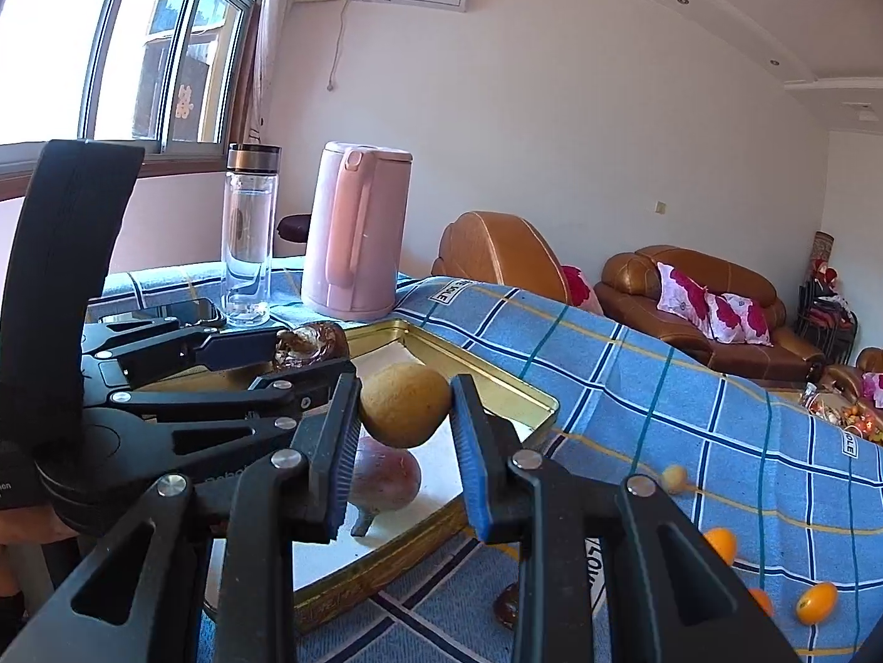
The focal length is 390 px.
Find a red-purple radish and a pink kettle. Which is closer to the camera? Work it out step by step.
Red-purple radish: at (385, 475), depth ≈ 19.5 cm
Pink kettle: at (361, 198), depth ≈ 43.3 cm
Depths: 19.5 < 43.3
Answer: red-purple radish
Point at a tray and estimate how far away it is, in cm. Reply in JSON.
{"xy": [371, 566], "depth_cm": 14.1}
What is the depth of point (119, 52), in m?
1.071
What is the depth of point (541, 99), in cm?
226.4
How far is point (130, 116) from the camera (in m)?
1.287
